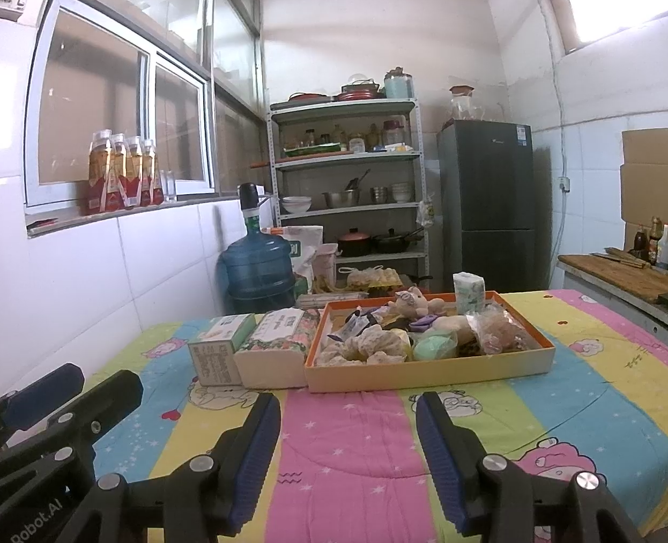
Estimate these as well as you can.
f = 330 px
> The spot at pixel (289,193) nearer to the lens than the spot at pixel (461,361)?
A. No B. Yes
A
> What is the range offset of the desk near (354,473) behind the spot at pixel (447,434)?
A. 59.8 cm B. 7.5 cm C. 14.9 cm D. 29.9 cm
C
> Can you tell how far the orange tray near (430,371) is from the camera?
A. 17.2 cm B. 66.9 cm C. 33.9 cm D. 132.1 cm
C
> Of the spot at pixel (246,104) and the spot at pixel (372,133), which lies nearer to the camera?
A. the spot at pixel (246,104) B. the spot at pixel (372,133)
A
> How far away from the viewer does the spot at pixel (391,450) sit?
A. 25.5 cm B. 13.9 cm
A
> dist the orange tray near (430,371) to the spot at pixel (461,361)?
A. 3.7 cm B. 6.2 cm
A
